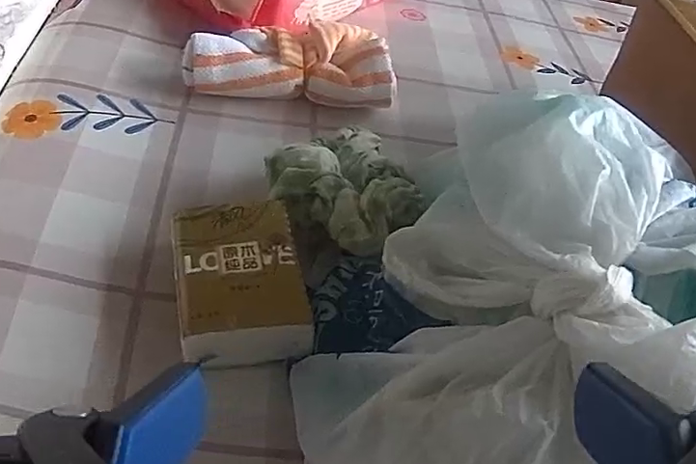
Q: On the horizontal interval spanning the centers of the yellow tissue pack and the green scrunchie, which end, right or left, is the green scrunchie at?
A: right
Q: If a pointer landed on the yellow tissue pack when it was meant for the green scrunchie, which direction would correct it, right or left?
A: right
Q: Which side of the image centre is crowded by the knotted white plastic bag near (516, 325), left or right?
A: right
Q: For someone standing behind the camera and looking the same way, is the knotted white plastic bag near (516, 325) to their right or left?
A: right
